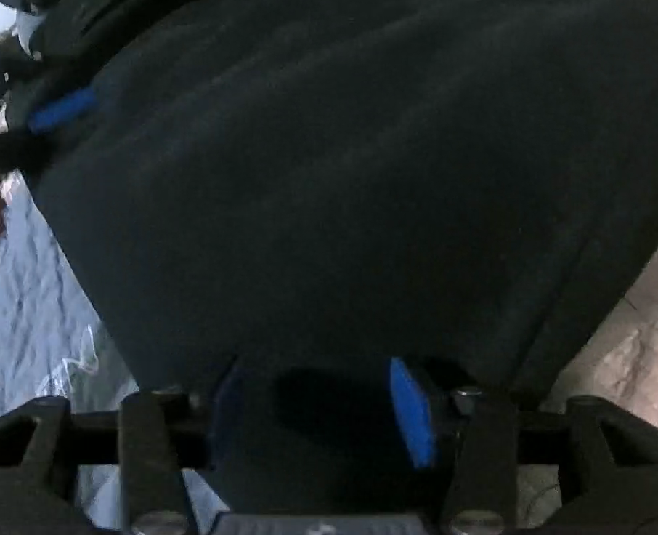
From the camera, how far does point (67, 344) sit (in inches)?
16.40

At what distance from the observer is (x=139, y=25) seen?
1.359 feet

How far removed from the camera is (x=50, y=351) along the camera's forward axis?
0.429 meters

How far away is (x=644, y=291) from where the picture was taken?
234 millimetres

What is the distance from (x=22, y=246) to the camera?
617 mm

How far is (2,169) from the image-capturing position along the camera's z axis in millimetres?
334

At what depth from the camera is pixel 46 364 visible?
42.3 cm

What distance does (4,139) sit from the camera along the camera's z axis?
0.330 metres
